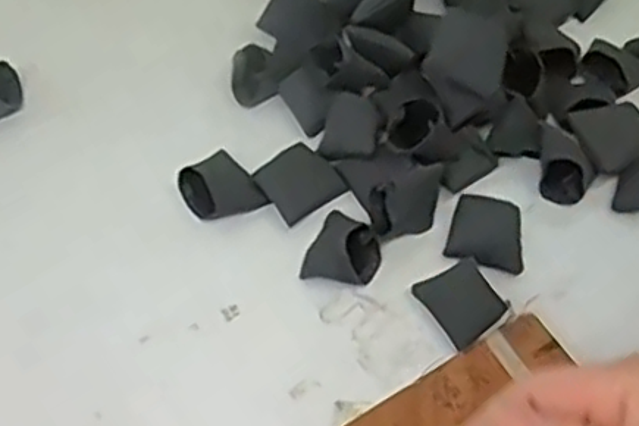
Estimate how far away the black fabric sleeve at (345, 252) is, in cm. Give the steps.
Opposite edges: (302, 261), (381, 261)
True size ≈ 4.1 cm
Size in the image = 381 - 302 = 79 px
Focal length ≈ 860 px
Depth = focal length * true size / size in the image = 860 * 4.1 / 79 = 44.6 cm
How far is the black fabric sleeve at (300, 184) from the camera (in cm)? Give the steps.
Opposite edges: (272, 204), (329, 162)
True size ≈ 3.8 cm
Size in the image = sqrt((329 - 272)^2 + (204 - 162)^2) = 71 px
Depth = focal length * true size / size in the image = 860 * 3.8 / 71 = 46.0 cm
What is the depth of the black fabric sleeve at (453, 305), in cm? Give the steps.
Opposite edges: (421, 281), (473, 344)
True size ≈ 4.2 cm
Size in the image = sqrt((473 - 421)^2 + (344 - 281)^2) = 82 px
Depth = focal length * true size / size in the image = 860 * 4.2 / 82 = 44.0 cm
